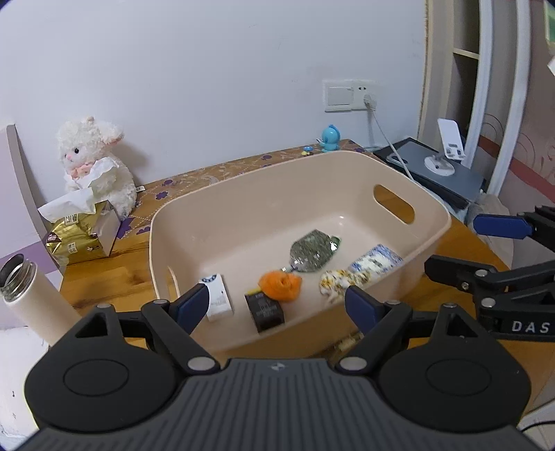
Operator: How far from the white plush lamb @ <91, 161> is the beige plastic basin @ <392, 173>?
Robot: 51.9 cm
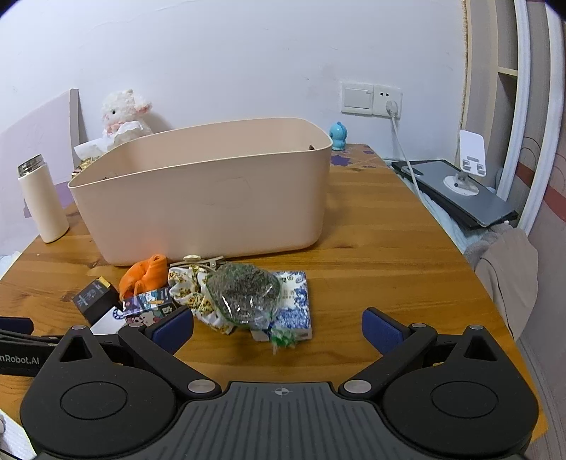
Operator: How far from the white box @ <106, 324> is the blue-patterned packet @ <295, 301>?
Robot: 17.3 cm
